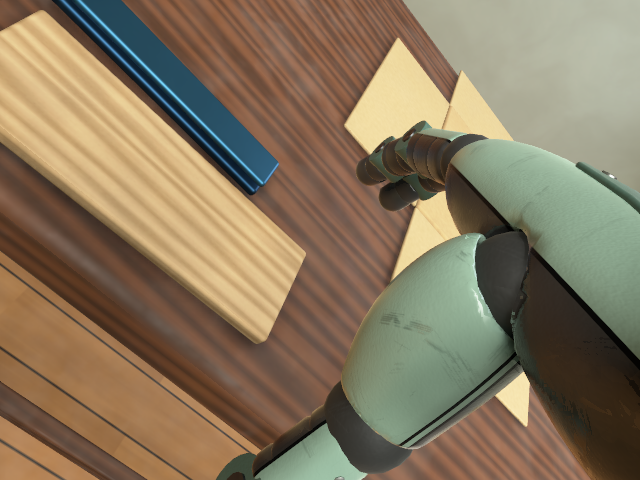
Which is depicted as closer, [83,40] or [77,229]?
[77,229]

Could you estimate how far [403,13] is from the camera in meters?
0.66

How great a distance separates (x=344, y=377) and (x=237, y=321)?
0.704ft

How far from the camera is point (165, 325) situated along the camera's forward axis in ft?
0.91

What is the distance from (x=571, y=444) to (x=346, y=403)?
4.0 cm

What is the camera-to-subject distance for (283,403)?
31.1 cm

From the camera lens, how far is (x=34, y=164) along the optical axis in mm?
252

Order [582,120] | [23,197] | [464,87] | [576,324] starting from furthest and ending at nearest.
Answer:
[582,120] > [464,87] > [23,197] > [576,324]

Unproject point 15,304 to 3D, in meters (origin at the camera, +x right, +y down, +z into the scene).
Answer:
(-0.584, 0.124, 0.946)

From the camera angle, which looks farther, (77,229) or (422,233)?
(422,233)

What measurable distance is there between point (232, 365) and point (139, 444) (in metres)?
0.85

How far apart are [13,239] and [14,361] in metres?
0.80

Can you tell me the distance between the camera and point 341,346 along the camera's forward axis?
1.191 ft

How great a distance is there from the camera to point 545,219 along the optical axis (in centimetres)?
7.4

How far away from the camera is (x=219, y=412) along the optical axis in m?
0.32

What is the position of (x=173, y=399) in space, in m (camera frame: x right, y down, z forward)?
(-0.323, 0.352, 1.089)

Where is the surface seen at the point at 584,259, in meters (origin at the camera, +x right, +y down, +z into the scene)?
(0.035, 0.003, 0.065)

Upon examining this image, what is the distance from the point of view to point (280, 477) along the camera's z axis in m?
0.09

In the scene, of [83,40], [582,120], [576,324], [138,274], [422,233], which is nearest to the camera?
[576,324]

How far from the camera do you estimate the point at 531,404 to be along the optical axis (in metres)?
0.52

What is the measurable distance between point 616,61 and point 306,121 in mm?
2716

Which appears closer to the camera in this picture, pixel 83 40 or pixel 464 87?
pixel 83 40

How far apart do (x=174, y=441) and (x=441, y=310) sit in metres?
1.12
